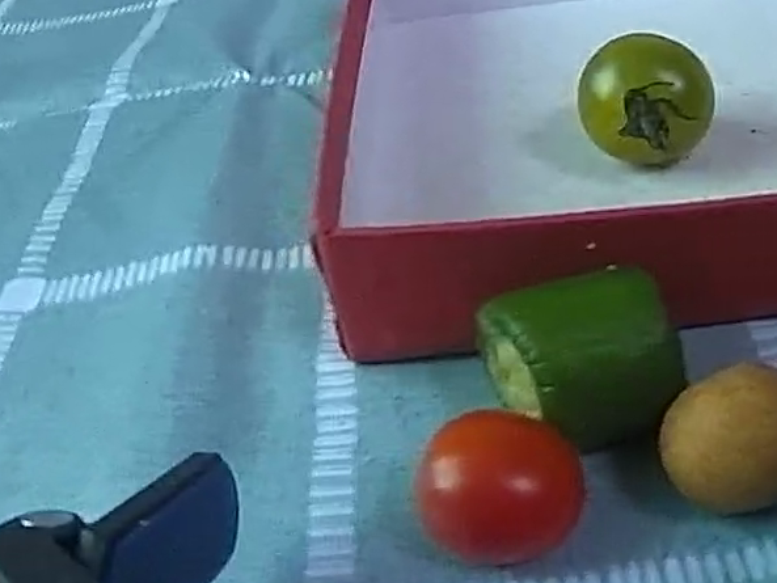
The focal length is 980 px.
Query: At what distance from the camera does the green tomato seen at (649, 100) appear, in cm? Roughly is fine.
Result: about 24 cm
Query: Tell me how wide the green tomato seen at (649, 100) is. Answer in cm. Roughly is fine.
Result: about 3 cm
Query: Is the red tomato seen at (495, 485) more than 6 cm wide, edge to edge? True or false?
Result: false
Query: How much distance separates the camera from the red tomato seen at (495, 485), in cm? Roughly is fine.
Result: about 15 cm
